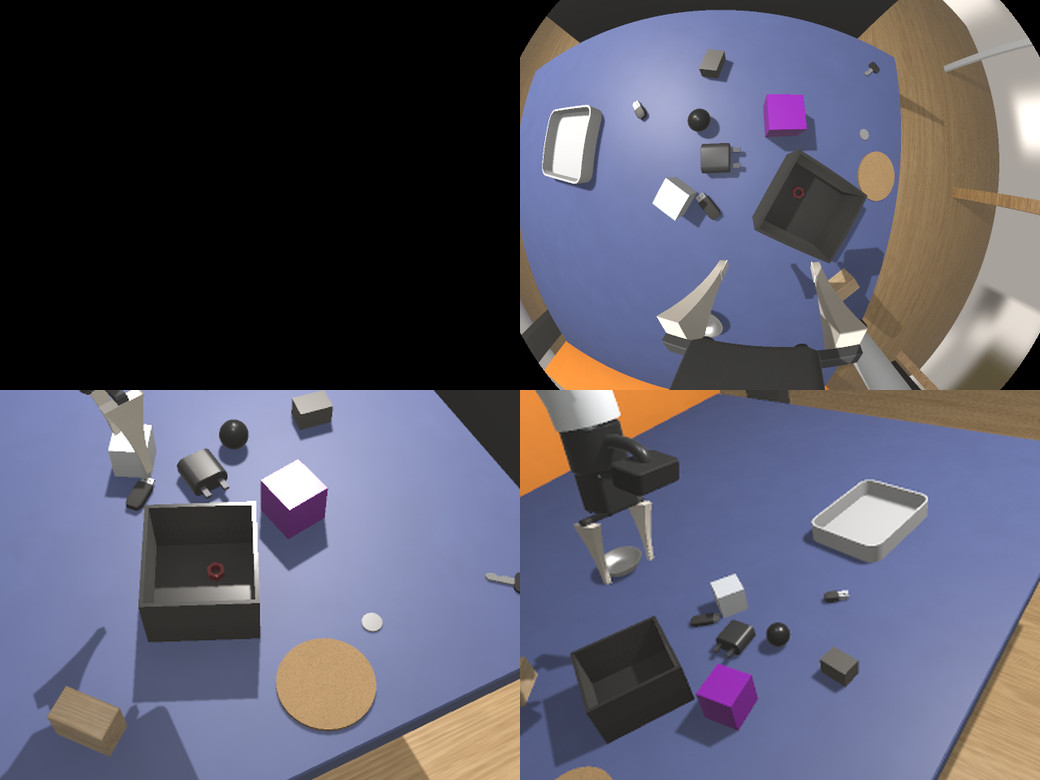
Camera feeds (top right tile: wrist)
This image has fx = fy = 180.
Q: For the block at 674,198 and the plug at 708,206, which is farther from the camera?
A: plug
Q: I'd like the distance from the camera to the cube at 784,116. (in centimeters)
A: 21.6
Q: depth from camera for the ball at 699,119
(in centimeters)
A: 21.2
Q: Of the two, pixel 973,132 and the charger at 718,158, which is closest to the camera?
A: charger at 718,158
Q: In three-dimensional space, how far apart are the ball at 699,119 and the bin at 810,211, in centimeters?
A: 21.3
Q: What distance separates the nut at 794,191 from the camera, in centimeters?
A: 26.9
